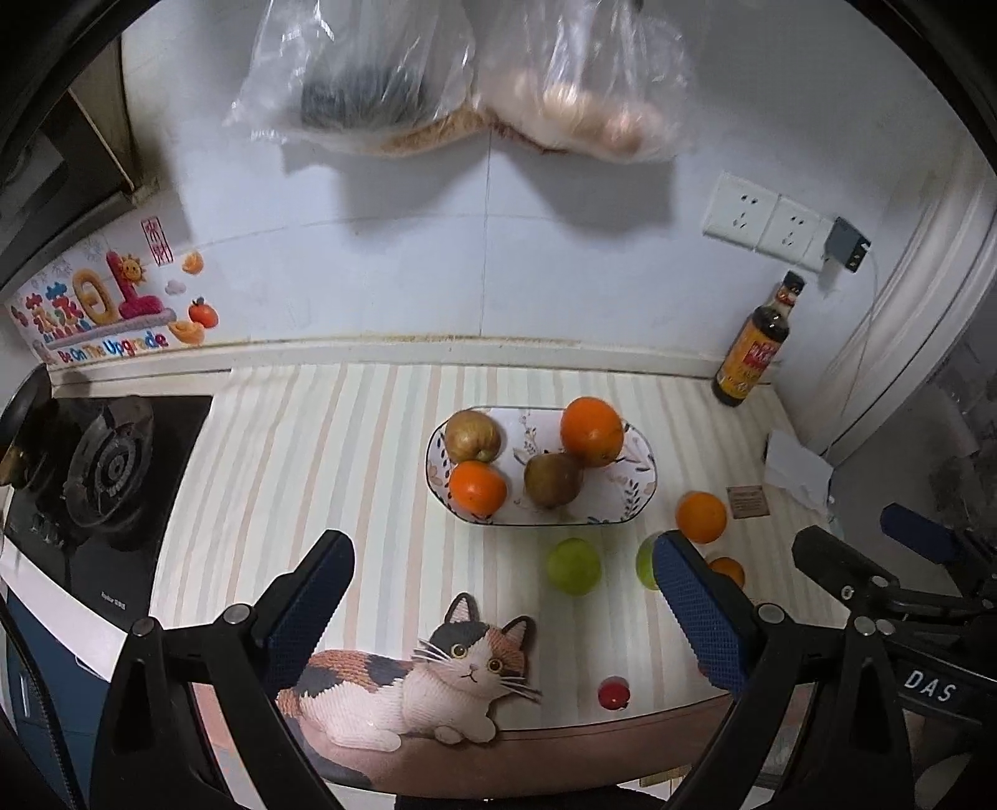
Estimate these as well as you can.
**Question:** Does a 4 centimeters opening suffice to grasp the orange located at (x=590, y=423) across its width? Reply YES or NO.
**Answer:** NO

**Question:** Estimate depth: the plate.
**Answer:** ~44.0 centimeters

